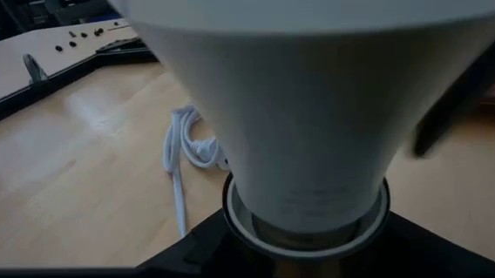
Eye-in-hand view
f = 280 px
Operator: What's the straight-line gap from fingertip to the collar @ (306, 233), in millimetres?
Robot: approx. 42 mm
